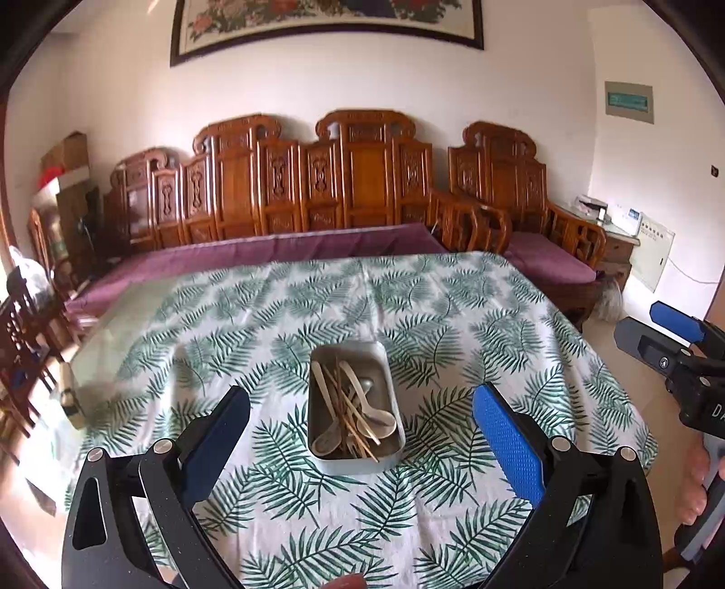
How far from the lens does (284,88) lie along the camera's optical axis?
1089 millimetres

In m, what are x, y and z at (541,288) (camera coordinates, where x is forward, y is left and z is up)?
(1.019, -0.772, 0.087)

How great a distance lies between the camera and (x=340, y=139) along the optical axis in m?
1.24

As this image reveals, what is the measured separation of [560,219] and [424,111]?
1.01 metres

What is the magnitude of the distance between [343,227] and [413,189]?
0.43 m

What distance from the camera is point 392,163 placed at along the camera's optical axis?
130.8 cm

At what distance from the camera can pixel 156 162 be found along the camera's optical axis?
114.5 cm

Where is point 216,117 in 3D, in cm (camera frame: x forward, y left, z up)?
(111.1, 80.2, 105.4)

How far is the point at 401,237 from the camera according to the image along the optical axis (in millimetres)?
1287

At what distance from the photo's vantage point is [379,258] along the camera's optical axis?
0.85 meters

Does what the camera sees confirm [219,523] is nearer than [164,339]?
Yes

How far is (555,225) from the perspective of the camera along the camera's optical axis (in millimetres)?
1352

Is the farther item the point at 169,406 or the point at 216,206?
the point at 216,206

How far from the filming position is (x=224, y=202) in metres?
1.30

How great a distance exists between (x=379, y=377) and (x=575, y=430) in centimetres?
37.0

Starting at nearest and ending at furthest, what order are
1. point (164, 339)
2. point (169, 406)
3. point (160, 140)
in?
point (169, 406) → point (164, 339) → point (160, 140)

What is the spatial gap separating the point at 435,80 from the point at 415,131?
366mm

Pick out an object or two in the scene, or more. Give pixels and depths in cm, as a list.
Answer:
- long carved wooden sofa [316, 181]: 131.9 cm
- rectangular metal tray [389, 380]: 40.8 cm
